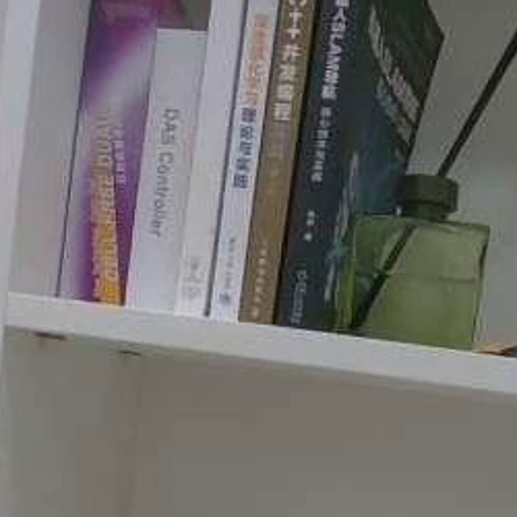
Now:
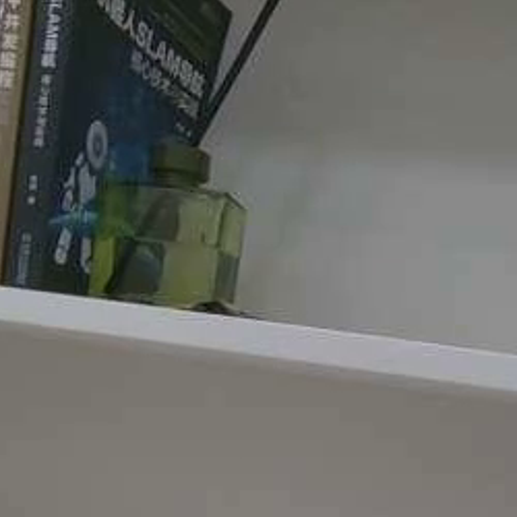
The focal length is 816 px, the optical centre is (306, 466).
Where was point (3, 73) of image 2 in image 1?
[279, 105]
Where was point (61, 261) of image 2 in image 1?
[326, 298]
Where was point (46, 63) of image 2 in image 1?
[326, 95]
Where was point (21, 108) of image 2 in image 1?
[298, 141]
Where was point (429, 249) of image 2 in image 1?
out of view
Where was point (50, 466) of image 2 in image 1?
[243, 498]
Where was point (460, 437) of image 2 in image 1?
out of view
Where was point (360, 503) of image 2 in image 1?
out of view
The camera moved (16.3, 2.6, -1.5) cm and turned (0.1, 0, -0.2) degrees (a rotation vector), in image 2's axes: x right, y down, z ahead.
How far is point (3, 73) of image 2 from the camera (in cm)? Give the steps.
Match in image 1: (279, 105)
Lens distortion: small
Without the rotation = (279, 105) rotated by (-0.1, 0, 0.2) degrees = (280, 107)
Parallax in x = 280 - 3 = 277 px
Pixels from centre = 280 - 306 = -26 px
Depth = (focal length * move right - pixels from centre * move ahead) / parallax = (816 * 16.3 - (-26) * (-1.5)) / 277 = (13300.8 - 39) / 277 = 13261.8 / 277 = 47.9 cm
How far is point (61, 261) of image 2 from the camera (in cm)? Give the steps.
Match in image 1: (326, 298)
Lens distortion: small
Without the rotation = (326, 298) rotated by (-0.1, 0, 0.2) degrees = (327, 300)
Parallax in x = 327 - 61 = 266 px
Pixels from centre = 327 - 306 = 21 px
Depth = (focal length * move right - pixels from centre * move ahead) / parallax = (816 * 16.3 - 21 * (-1.5)) / 266 = (13300.8 - (-31.5)) / 266 = 13332.3 / 266 = 50.1 cm
